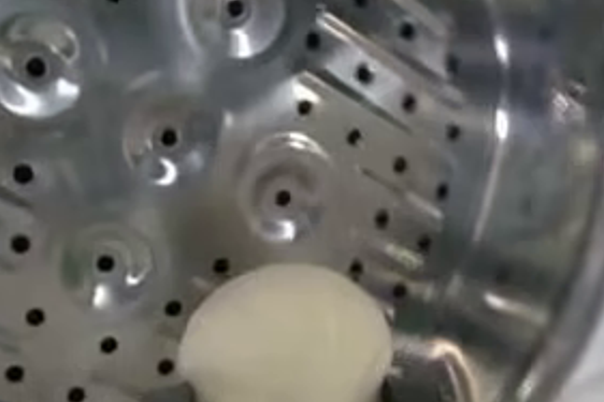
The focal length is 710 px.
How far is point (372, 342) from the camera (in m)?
0.220
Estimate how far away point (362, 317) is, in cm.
22.2
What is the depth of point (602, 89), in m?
0.242
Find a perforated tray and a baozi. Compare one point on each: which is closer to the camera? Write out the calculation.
Perforated tray: at (63, 87), depth ≈ 24.3 cm
Baozi: at (282, 355), depth ≈ 21.6 cm
Depths: 21.6 < 24.3
Closer to the camera: baozi
